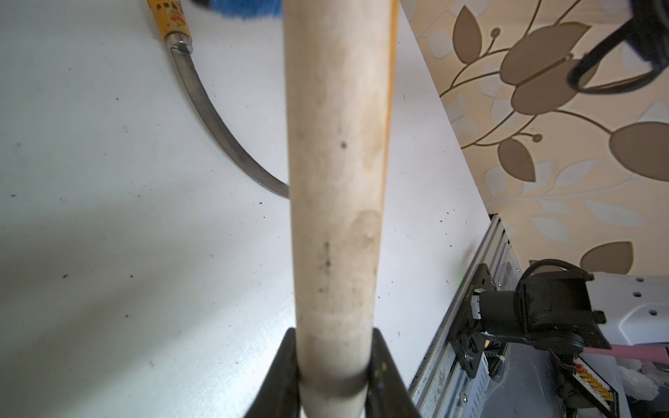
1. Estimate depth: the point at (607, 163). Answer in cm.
About 45.6 cm.
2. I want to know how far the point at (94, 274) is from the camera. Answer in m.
About 0.130 m.
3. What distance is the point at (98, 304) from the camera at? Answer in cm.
About 12.9 cm.
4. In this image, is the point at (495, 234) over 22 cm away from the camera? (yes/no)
Yes.
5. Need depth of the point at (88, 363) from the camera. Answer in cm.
About 12.2 cm.
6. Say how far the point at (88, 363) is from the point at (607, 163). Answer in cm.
About 75.9 cm.
